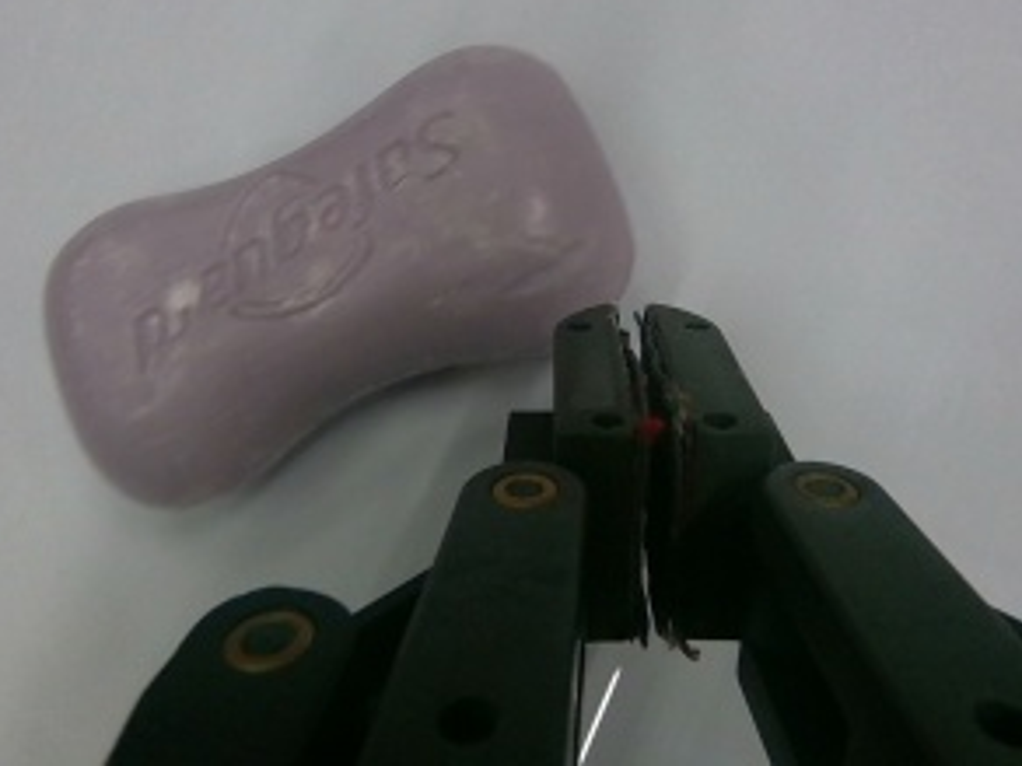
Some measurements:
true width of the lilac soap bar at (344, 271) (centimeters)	4
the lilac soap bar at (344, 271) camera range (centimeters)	11
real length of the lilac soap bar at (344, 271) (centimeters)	9
